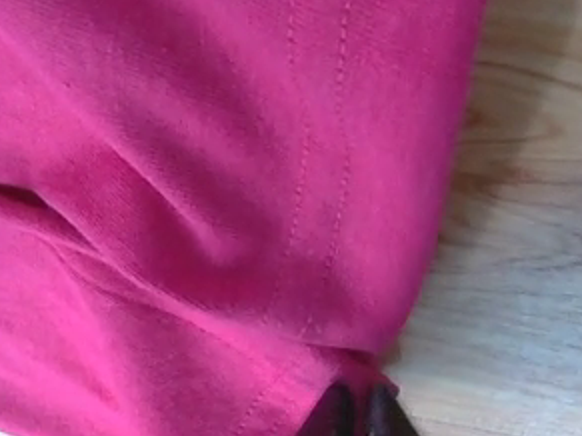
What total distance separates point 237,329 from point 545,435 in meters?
0.066

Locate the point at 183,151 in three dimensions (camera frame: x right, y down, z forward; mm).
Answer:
(-16, -10, 120)

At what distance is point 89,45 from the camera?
11.3cm

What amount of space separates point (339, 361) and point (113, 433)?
0.075m

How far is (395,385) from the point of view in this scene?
139mm

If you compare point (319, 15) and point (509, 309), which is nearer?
point (319, 15)

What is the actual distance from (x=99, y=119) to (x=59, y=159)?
17mm

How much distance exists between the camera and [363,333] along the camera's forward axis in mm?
135

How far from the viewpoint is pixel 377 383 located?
14.0cm

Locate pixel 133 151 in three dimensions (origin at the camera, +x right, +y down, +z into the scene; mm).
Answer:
(-24, -10, 122)

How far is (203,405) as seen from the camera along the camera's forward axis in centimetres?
15.6

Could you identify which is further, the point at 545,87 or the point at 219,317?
the point at 219,317

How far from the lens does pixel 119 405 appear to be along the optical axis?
16.7 cm

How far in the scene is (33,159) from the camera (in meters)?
0.135

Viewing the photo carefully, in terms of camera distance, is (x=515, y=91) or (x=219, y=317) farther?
(x=219, y=317)

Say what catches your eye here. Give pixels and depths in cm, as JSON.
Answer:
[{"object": "red cloth", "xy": [97, 57], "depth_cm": 11.3}]

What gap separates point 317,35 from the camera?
0.342 feet

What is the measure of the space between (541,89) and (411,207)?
0.086 ft
